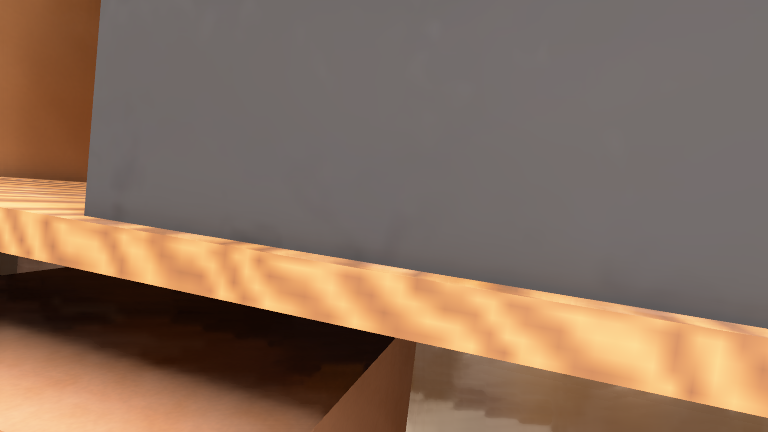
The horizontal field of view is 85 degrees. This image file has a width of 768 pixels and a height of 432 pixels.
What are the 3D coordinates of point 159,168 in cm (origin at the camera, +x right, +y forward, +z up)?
(-14.2, 26.5, 3.0)

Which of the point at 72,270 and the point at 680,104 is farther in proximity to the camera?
the point at 72,270

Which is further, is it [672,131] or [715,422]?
[715,422]

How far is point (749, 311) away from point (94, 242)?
0.341m

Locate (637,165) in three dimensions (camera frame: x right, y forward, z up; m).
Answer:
(0.114, 0.187, 0.023)

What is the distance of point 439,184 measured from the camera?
0.700ft

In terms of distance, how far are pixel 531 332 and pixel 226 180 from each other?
18.7 centimetres

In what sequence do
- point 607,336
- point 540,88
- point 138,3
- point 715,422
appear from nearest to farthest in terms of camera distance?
point 607,336 → point 540,88 → point 138,3 → point 715,422

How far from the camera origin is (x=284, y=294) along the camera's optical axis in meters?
0.218

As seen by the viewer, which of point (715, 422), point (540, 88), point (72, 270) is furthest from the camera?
point (715, 422)

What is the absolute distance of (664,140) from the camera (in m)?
0.184

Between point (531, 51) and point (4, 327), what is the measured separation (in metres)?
0.574

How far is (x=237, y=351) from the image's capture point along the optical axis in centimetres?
45.6

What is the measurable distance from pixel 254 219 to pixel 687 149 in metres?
0.220

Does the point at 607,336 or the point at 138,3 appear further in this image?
the point at 138,3

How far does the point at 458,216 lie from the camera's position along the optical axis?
211 millimetres

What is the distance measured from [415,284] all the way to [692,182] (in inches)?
5.07

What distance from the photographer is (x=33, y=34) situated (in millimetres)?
638

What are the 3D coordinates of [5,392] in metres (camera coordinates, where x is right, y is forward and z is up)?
(-0.297, 0.328, -0.138)

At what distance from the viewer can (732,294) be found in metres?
0.178

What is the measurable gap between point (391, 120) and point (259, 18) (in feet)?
0.335

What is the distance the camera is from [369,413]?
479 millimetres

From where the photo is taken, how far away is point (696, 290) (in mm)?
181
